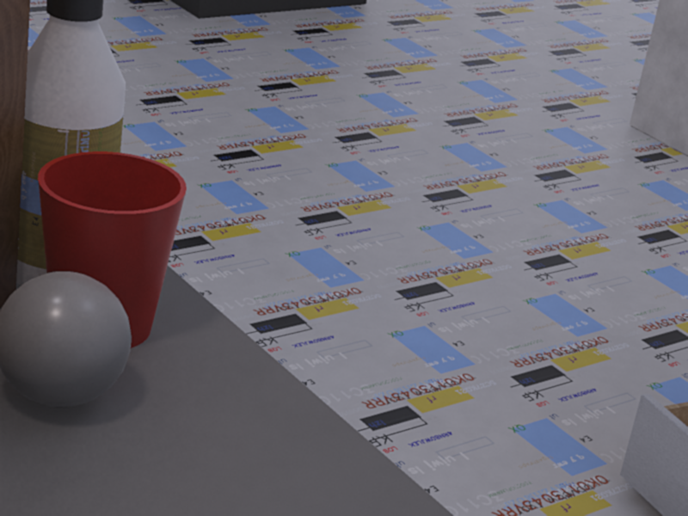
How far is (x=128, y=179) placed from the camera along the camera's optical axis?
83.2 centimetres

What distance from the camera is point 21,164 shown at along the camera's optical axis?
81.8 centimetres

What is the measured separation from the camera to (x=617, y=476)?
2007 millimetres

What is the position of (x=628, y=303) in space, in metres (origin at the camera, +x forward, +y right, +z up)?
(2.464, 0.460, -0.073)

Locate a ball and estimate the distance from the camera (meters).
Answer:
(63,339), 0.720 meters

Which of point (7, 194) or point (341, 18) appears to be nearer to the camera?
point (7, 194)

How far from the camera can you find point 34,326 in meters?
0.72

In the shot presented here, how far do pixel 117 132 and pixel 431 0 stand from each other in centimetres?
305.7

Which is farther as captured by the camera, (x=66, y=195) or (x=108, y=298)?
(x=66, y=195)

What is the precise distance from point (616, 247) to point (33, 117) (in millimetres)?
1945

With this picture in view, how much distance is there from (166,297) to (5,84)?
0.17 metres

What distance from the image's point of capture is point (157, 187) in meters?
0.83

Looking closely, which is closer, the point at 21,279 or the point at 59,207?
the point at 59,207

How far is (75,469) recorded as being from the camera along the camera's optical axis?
0.71 metres

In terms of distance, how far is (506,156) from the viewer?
116.49 inches

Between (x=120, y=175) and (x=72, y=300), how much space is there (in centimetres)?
12.3

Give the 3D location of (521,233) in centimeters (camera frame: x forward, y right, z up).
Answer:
(264.7, 30.9, 4.3)

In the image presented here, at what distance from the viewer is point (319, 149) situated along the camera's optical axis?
9.376 ft
